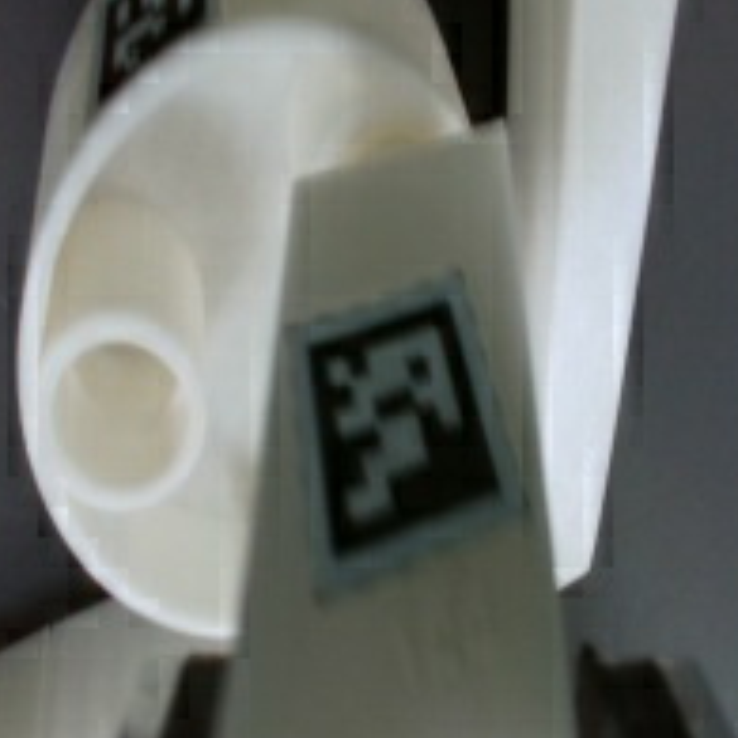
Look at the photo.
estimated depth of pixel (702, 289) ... 0.195 m.
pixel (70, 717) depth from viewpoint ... 0.179 m.
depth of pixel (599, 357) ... 0.147 m.
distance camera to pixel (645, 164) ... 0.124 m.
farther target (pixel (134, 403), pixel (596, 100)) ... Pixel (134, 403).
